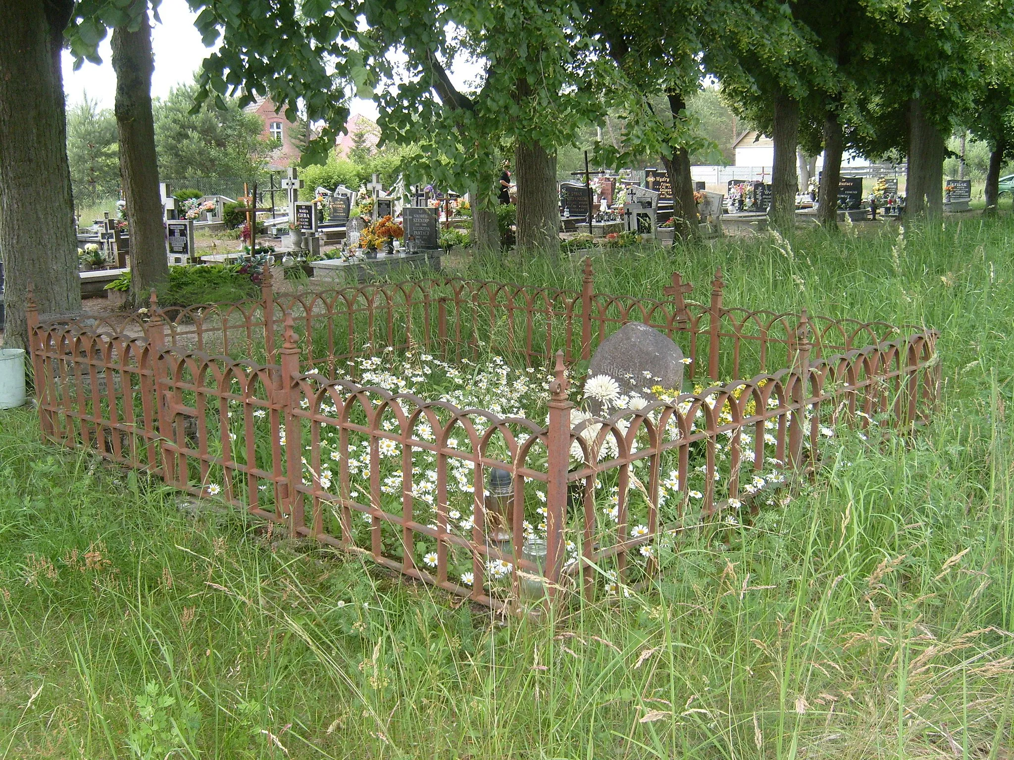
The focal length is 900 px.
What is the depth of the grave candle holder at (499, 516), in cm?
364.1
